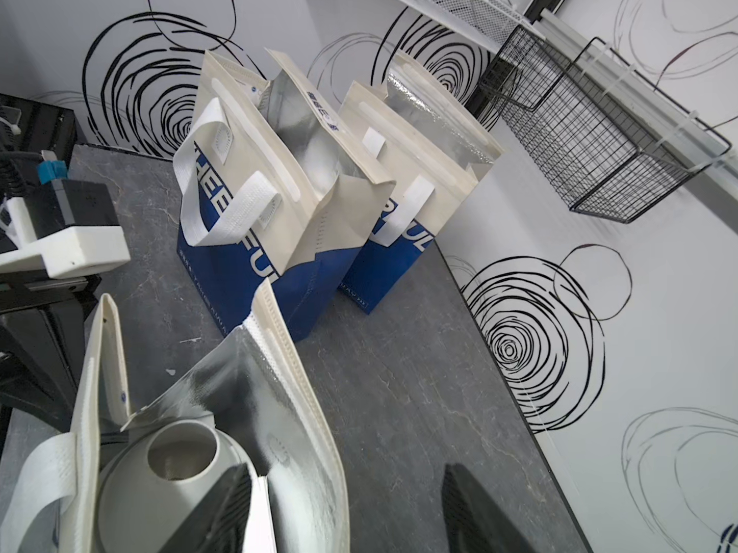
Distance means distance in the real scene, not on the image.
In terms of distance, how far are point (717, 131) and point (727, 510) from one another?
1.496 ft

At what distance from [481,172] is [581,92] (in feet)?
0.799

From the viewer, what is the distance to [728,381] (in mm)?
466

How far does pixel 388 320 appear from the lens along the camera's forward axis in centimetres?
61.0

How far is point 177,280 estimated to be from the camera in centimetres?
45.9

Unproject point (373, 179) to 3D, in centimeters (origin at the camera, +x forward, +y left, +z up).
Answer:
(30.0, -0.3, 7.8)

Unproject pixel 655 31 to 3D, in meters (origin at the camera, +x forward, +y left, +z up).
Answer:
(0.546, -0.424, 0.339)

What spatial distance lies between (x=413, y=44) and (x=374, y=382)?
57.0cm

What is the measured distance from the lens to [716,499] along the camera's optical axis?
467 mm

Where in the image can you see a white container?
(163, 484)

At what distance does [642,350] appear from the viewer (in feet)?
1.777

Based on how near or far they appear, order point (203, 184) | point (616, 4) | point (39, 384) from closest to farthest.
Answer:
1. point (39, 384)
2. point (203, 184)
3. point (616, 4)

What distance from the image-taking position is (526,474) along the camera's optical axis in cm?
56.1

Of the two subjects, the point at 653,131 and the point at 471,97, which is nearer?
the point at 653,131

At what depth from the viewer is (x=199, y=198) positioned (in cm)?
36.9

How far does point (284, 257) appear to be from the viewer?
29.6 centimetres

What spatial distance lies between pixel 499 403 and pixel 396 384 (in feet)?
0.710

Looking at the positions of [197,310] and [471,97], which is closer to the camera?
[197,310]
